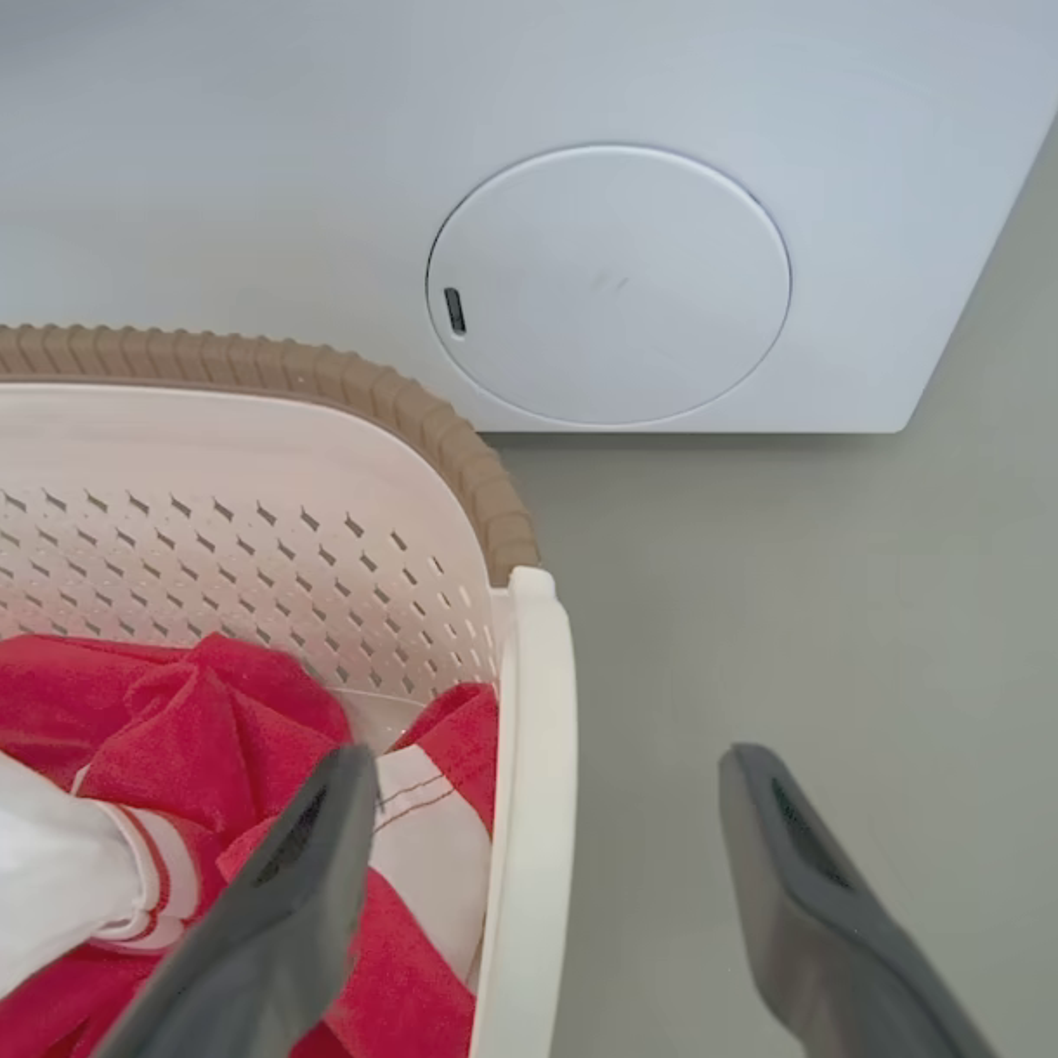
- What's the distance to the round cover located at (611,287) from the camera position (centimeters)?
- About 21.7 cm.
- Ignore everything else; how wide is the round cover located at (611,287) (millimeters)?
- About 92 mm.
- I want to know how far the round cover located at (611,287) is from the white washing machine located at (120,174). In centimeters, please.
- About 11.8 cm.
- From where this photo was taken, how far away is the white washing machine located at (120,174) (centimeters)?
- About 18.9 cm.
